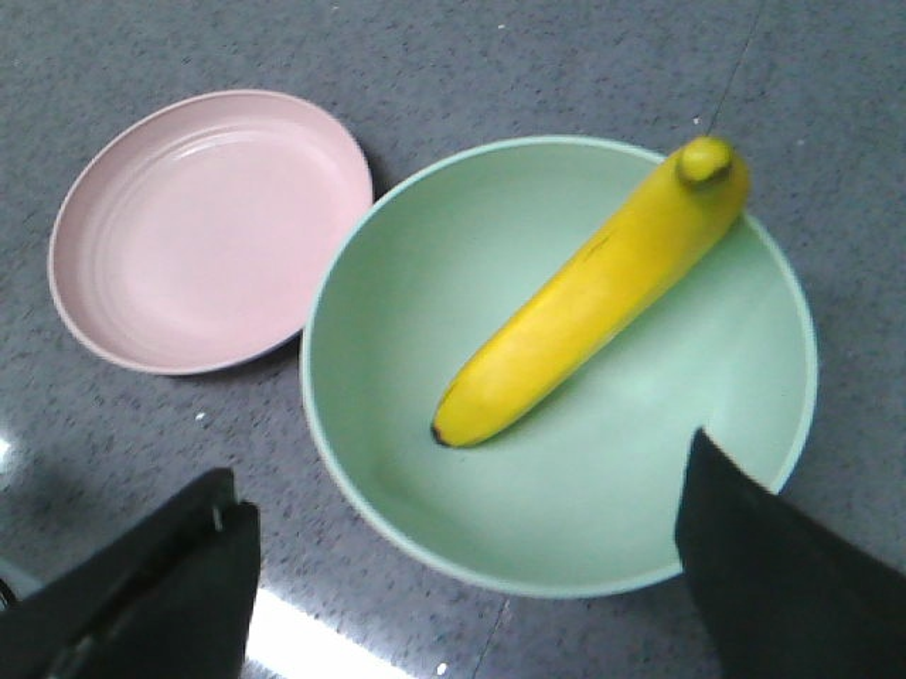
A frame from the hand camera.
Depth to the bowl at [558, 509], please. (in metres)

0.301 m

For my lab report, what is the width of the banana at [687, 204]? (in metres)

0.037 m

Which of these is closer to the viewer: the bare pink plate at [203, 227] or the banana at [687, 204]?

The banana

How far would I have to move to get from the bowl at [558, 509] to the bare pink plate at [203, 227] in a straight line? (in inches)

10.8 in

